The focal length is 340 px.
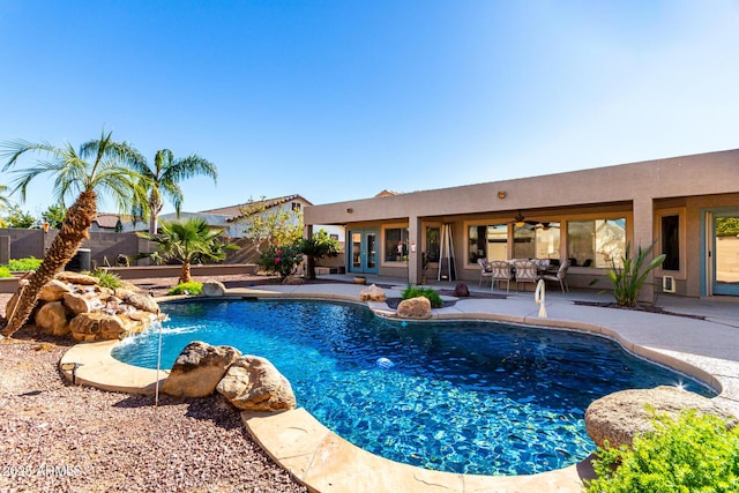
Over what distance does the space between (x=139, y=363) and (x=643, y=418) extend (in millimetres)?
6307

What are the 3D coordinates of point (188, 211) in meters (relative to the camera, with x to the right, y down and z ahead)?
(-16.31, -3.13, 30.28)

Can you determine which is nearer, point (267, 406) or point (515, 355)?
point (267, 406)

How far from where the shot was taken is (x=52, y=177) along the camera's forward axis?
19.3 ft

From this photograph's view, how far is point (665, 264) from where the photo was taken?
10.9 m

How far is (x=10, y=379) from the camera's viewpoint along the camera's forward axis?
4160mm

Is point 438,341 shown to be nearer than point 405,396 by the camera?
No

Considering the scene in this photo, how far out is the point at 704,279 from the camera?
9938mm

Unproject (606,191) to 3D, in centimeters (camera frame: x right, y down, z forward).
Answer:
(644, -150, 911)

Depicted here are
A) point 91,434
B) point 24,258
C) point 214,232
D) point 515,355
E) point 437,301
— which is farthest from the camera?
point 24,258

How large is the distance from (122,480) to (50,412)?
1.79 meters

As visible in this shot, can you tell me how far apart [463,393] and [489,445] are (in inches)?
43.7

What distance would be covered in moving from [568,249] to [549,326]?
6704 millimetres

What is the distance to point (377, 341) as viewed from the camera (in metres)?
6.62

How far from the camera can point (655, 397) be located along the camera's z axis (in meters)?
2.62

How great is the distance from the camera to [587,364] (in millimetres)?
5129

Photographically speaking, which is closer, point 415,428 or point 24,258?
point 415,428

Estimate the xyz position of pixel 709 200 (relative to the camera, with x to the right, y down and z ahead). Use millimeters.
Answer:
(9875, -1341, 9742)

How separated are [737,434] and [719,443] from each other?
32cm

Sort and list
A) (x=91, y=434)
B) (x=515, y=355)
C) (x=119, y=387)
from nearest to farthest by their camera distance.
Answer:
(x=91, y=434) → (x=119, y=387) → (x=515, y=355)

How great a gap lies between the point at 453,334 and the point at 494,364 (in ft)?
5.80

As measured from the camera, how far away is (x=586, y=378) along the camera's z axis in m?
4.62

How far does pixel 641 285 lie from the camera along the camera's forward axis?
846 centimetres
